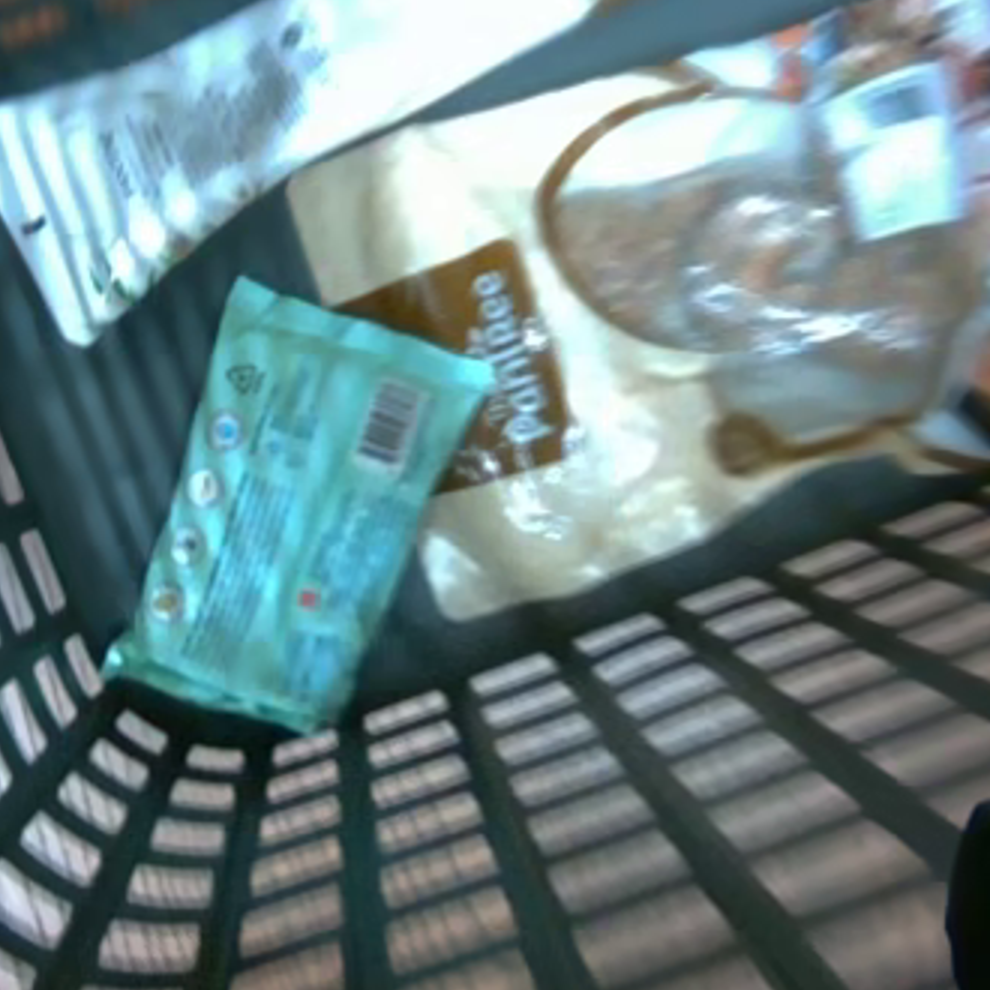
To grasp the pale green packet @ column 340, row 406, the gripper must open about 7.5cm.
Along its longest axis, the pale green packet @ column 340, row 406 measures 12.8cm.
